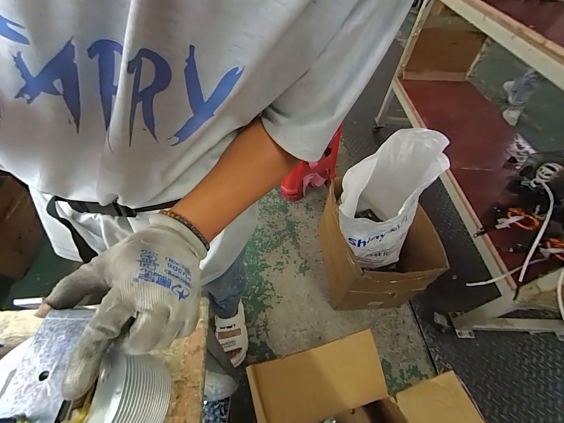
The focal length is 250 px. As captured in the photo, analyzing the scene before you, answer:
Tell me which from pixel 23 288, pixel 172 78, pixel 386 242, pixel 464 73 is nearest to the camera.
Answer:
pixel 172 78

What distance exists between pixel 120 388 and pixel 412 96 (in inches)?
78.20

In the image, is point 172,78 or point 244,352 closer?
point 172,78

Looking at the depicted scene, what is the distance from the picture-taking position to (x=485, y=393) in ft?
3.397

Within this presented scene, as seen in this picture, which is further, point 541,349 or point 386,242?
point 541,349

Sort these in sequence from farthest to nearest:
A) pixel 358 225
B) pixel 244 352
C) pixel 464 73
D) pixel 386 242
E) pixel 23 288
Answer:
pixel 464 73
pixel 23 288
pixel 244 352
pixel 386 242
pixel 358 225

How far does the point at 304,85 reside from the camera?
253mm

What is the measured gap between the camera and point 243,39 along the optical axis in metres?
0.178

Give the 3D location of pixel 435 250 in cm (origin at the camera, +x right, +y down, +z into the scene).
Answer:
(57.9, 14.7, 95.5)

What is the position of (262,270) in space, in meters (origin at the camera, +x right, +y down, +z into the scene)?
(-0.099, 0.292, 1.250)

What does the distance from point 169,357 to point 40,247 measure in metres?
1.350

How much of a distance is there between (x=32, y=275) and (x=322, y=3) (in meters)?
1.589

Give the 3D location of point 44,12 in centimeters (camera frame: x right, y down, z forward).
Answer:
(-12.6, -10.5, 13.3)

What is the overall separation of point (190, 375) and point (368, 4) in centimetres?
43.9

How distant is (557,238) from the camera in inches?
32.95

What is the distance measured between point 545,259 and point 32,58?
1229 mm

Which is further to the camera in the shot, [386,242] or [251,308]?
[251,308]

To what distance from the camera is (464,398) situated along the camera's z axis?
0.514 meters

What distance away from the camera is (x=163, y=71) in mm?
180

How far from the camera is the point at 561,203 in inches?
29.16

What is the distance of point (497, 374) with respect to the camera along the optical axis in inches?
42.10

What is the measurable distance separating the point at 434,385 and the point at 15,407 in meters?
0.652

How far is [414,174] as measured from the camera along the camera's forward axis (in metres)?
0.796
